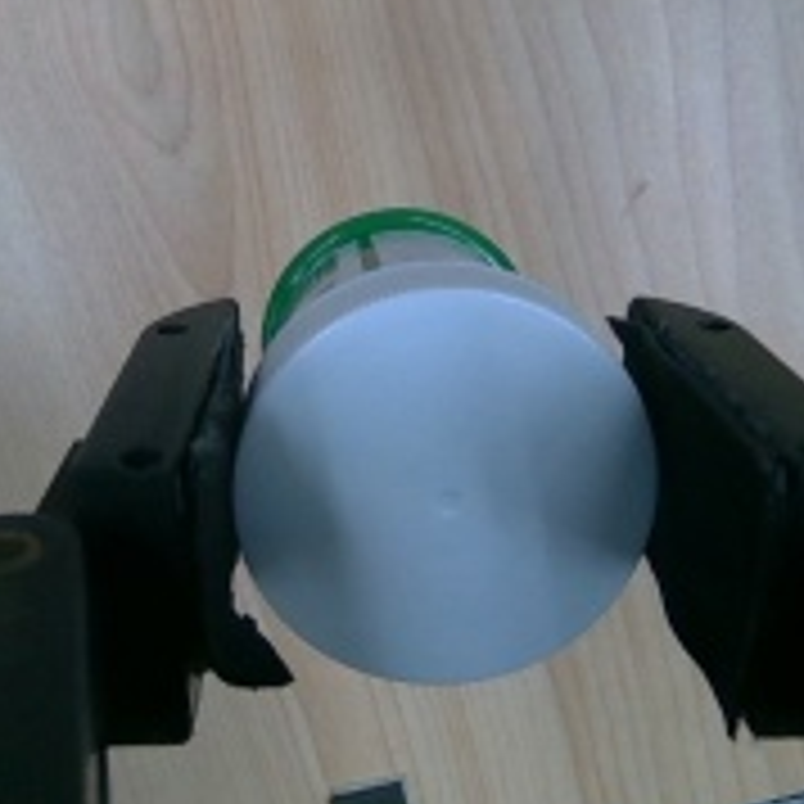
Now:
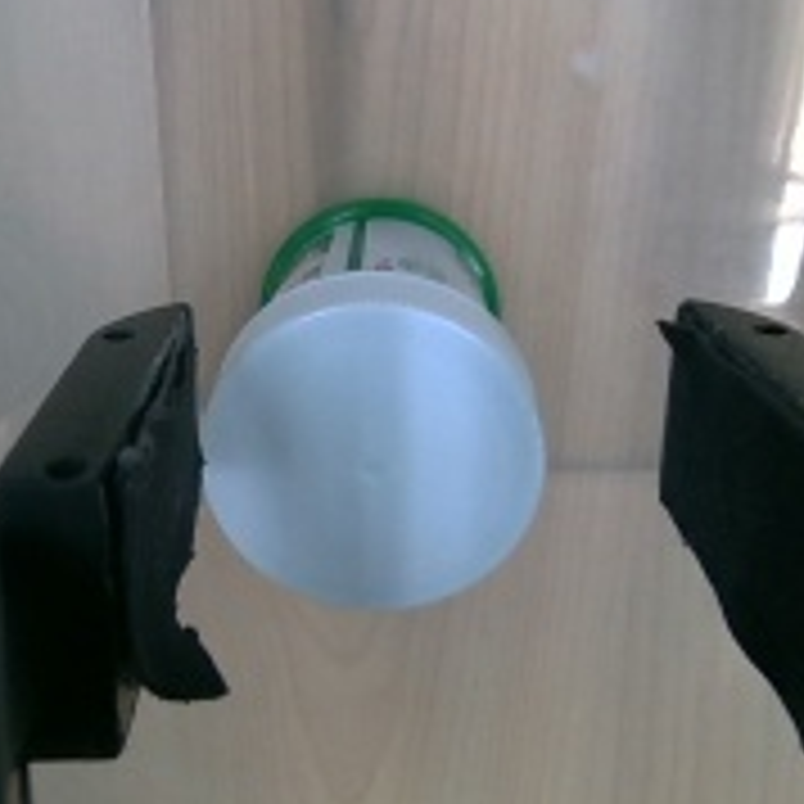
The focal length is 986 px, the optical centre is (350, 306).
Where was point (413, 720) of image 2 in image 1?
[240, 184]
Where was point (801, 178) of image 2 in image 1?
out of view
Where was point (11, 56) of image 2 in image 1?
out of view
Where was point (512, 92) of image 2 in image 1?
out of view
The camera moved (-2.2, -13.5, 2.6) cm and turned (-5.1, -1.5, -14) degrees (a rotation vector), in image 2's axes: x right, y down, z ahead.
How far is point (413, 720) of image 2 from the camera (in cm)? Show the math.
In image 1: (240, 184)
Lens distortion: small
Without the rotation = (240, 184) rotated by (5.1, 1.5, 14) degrees = (308, 75)
Disparity in y = 75 - 720 = -645 px
Pixels from centre = 75 - 306 = -231 px
Depth = (focal length · move down - pixels from centre · move ahead) / disparity = (986 · (-13.5) - (-231) · 2.6) / (-645) = (-13311 - (-600.6)) / (-645) = -12710.4 / (-645) = 19.7 cm
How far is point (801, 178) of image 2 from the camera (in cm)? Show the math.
In image 1: out of view, so can't triangulate
Depth ≈ 15.8 cm
